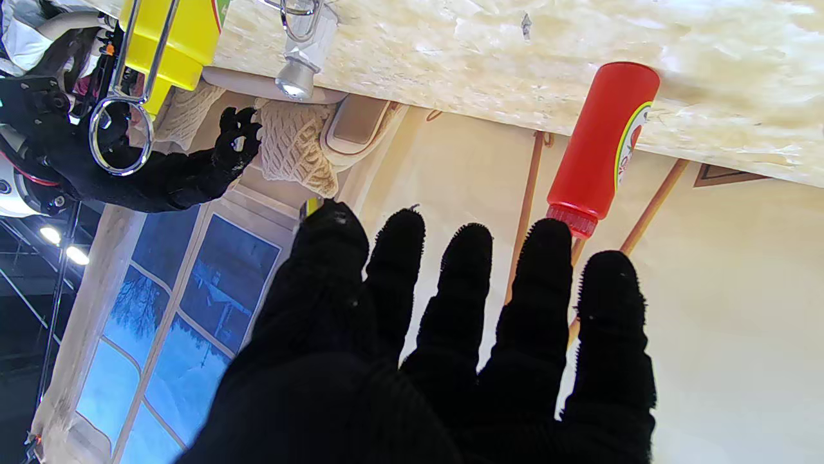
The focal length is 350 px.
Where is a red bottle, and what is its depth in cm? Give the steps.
Position in the image: (602, 142)
Opposite edges: (571, 136), (629, 159)
Span in pixels = sqrt((629 - 571)**2 + (159 - 136)**2) = 62 px
Physical span ~ 4.6 cm
Depth = focal length * physical span / span in pixels = 350 * 4.6 / 62 = 26.0 cm
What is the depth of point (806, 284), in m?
0.351
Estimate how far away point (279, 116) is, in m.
0.703
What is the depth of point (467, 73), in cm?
37.2
